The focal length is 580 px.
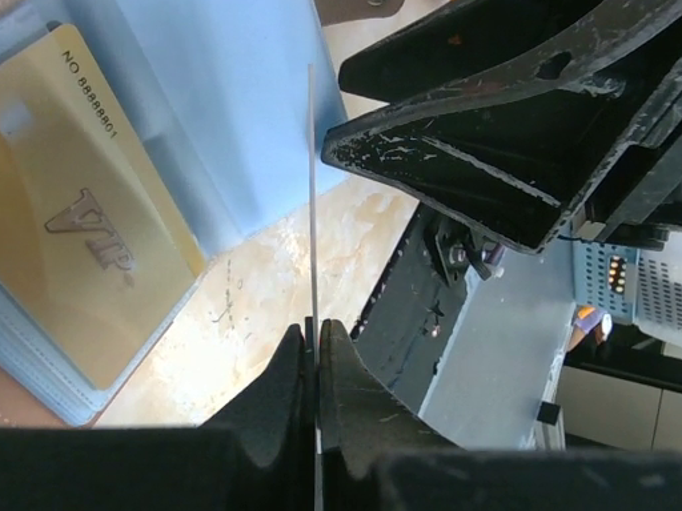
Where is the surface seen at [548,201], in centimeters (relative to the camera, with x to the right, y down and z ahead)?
(6.4, -1.7, 18.0)

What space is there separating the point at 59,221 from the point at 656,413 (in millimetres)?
4883

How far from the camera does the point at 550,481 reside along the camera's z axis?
0.032 meters

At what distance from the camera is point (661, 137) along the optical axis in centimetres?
15.2

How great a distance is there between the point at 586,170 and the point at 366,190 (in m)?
0.146

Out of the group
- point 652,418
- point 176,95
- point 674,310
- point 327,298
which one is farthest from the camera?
point 652,418

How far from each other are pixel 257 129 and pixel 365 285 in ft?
0.492

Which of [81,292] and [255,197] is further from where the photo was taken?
[255,197]

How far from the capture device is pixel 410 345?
0.371 m

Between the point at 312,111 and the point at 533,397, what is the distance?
63.8cm

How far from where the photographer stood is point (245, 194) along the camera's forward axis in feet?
0.640

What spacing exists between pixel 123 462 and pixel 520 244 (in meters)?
0.175

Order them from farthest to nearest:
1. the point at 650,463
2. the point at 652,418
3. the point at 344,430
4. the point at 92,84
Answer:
the point at 652,418, the point at 92,84, the point at 344,430, the point at 650,463

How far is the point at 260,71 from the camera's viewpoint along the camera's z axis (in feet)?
0.576

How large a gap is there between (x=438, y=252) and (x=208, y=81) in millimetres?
235

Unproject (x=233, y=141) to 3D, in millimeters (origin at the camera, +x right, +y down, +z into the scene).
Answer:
(-35, -37, 184)

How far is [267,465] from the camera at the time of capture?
40mm

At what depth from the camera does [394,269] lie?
344 millimetres

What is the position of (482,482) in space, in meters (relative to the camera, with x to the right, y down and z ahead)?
(0.008, 0.013, 0.032)

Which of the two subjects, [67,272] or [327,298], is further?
[327,298]

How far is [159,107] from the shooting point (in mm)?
166

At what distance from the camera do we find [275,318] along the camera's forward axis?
0.251m

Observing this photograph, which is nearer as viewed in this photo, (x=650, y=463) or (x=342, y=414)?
(x=650, y=463)
